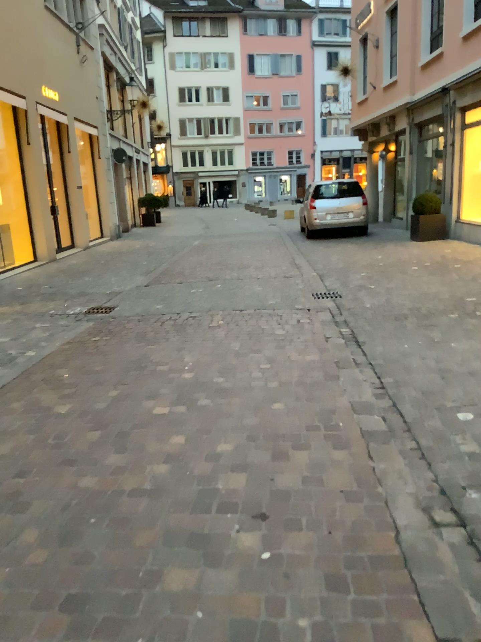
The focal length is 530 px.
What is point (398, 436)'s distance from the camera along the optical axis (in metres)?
2.83

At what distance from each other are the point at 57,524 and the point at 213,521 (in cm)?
64

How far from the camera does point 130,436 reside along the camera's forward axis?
2969 millimetres

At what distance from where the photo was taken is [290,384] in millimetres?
3682

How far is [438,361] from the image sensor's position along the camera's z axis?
156 inches

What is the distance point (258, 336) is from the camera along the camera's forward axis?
4883 millimetres

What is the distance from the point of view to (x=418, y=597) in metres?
1.72

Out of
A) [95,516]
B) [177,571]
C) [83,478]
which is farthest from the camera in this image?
[83,478]

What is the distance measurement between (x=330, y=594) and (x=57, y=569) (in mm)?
974

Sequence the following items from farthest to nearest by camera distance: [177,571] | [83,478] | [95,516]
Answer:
[83,478], [95,516], [177,571]

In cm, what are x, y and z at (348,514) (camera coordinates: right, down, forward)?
(45, 82, 216)

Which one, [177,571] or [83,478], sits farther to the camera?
[83,478]

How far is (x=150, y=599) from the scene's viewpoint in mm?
1741

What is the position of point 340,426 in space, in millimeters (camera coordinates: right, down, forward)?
(571, 633, 2977)

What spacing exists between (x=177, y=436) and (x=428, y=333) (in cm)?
271

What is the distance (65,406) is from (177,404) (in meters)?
0.75

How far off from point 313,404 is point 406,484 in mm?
1003

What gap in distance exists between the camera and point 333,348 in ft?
14.6

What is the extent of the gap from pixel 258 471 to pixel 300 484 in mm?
230

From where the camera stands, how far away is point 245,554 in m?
1.95

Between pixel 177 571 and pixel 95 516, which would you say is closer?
pixel 177 571

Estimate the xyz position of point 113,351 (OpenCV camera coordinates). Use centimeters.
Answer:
(-112, 33, 466)
